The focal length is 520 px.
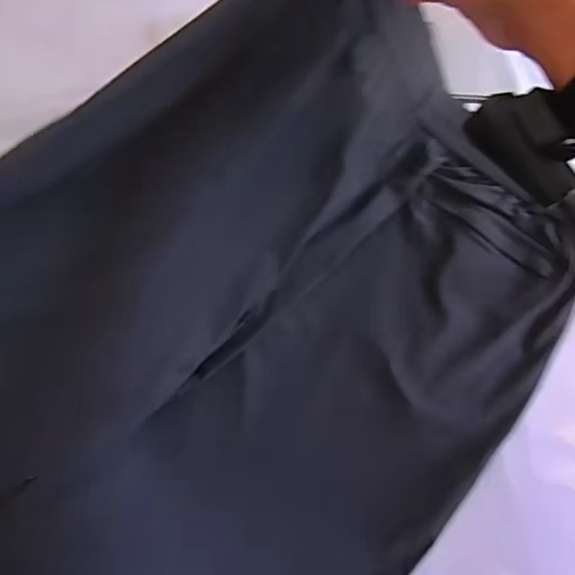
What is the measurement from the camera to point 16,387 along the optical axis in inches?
17.16

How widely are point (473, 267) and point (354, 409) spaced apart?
17.6cm

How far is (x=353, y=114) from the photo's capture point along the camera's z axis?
0.455 meters

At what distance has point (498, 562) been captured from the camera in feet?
1.485

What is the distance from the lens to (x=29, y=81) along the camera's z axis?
627 mm

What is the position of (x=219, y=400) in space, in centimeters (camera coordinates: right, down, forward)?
(-6.4, 10.5, 50.3)

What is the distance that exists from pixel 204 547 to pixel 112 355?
7.08 inches

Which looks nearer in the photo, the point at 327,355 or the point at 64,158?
the point at 64,158

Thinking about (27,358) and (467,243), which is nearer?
(27,358)

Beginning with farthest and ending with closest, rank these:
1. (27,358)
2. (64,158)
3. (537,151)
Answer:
(27,358)
(64,158)
(537,151)

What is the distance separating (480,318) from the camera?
487 millimetres

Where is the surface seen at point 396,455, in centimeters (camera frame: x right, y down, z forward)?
(9.7, 14.8, 47.9)

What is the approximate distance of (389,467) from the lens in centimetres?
47.7

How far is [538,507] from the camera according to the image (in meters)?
0.452

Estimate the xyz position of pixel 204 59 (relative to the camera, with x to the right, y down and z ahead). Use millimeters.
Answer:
(-63, -174, 382)

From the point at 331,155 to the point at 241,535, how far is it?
339mm

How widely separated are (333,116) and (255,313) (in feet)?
0.649

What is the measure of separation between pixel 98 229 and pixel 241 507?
269mm

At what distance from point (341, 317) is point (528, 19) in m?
0.305

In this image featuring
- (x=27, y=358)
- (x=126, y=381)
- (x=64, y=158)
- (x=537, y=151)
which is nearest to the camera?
(x=537, y=151)

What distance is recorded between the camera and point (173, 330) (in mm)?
486

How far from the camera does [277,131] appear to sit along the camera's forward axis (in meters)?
0.440

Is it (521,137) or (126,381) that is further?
(126,381)
